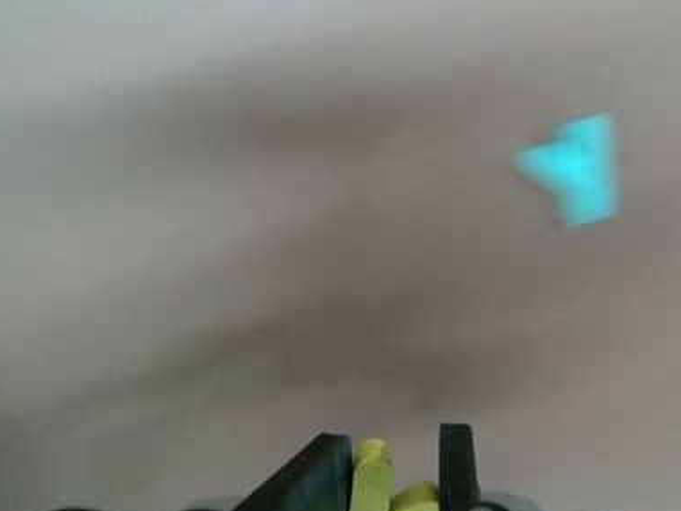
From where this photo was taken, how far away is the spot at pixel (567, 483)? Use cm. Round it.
26
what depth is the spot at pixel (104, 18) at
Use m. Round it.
0.20
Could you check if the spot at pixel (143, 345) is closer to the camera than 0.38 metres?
yep
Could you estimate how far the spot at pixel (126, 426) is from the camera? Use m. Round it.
0.23
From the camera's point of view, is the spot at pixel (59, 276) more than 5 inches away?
yep
